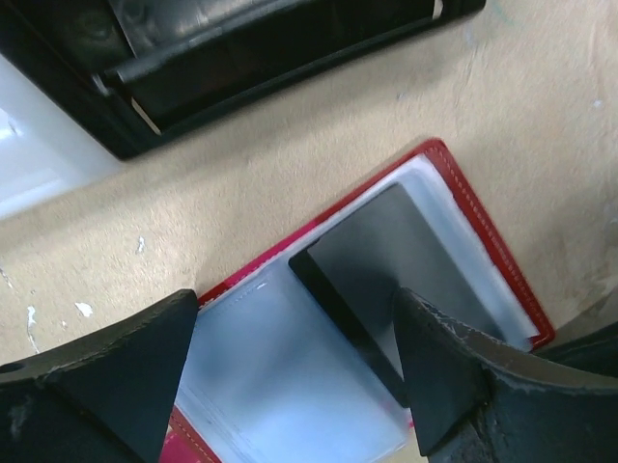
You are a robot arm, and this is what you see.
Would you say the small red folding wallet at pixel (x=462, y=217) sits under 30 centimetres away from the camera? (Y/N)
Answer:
Y
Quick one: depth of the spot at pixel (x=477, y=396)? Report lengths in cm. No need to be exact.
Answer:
7 centimetres
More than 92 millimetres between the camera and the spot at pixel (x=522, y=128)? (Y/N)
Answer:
Y
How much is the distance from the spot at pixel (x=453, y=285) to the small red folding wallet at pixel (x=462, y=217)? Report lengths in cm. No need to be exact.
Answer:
3 centimetres
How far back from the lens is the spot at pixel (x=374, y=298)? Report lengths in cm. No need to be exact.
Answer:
16 centimetres
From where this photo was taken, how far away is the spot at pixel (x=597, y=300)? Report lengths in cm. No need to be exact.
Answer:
16 centimetres
